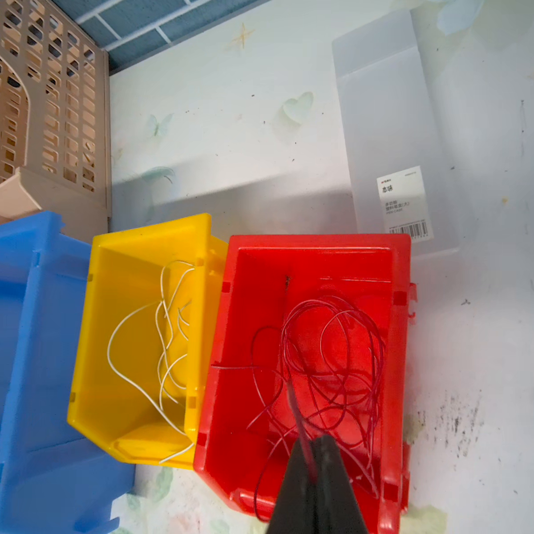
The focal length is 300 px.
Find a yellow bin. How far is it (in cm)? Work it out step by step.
Location: (114, 414)
Endpoints: (129, 462), (163, 223)
Size in the image = sqrt((163 - 129)^2 + (462 - 223)^2) = 241 px
Physical size: about 19.0 cm
Distance = focal length * physical size / size in the image = 300 * 19.0 / 241 = 23.7 cm
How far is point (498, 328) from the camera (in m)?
0.211
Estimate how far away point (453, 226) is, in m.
0.213
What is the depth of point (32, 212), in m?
0.326
